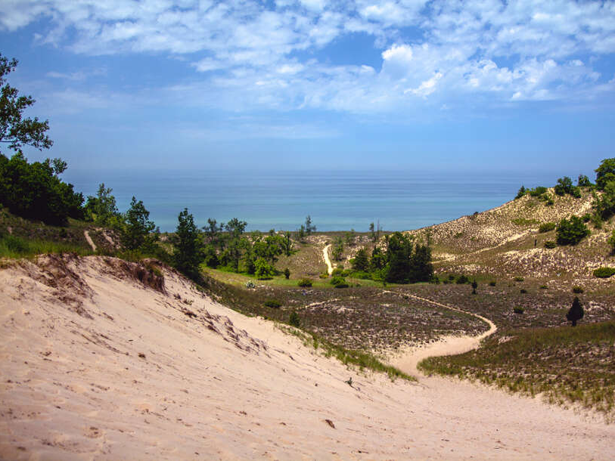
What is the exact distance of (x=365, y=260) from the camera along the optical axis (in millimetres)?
71554

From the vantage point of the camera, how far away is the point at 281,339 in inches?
662

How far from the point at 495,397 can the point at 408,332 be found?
11.4 meters

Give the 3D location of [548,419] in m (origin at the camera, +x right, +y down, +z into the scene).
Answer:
(7.14, 5.63, 11.51)

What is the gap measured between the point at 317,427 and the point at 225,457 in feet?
8.91

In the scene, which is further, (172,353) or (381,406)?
(381,406)

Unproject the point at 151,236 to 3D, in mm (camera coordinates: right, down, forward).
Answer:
(-14703, 620, 36362)

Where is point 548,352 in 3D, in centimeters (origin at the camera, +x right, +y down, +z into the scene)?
(1136, 578, 1831)

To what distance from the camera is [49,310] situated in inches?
312

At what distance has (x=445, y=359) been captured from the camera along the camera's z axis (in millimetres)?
19894

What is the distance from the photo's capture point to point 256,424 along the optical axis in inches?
254

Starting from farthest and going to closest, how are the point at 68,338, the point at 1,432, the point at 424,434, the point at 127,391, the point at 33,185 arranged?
the point at 33,185 > the point at 424,434 > the point at 68,338 > the point at 127,391 > the point at 1,432

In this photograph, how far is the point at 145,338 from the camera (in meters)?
9.49

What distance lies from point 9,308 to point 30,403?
3453mm

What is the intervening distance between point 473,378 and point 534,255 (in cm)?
5384

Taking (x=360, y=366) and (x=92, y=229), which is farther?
(x=92, y=229)

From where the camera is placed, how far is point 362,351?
20.2m

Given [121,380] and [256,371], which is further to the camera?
[256,371]

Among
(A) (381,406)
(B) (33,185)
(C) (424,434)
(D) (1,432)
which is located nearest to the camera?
(D) (1,432)

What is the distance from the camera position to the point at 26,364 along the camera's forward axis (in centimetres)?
555

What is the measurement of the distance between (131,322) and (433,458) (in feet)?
26.4

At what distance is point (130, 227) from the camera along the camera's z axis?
1264 inches

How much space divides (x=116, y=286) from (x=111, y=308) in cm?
321
